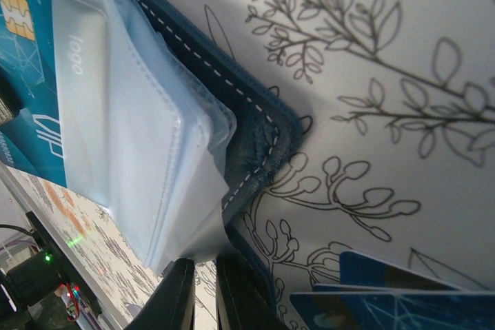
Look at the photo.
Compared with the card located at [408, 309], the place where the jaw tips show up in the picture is higher.
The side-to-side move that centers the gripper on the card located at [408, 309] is 0.04 m to the right.
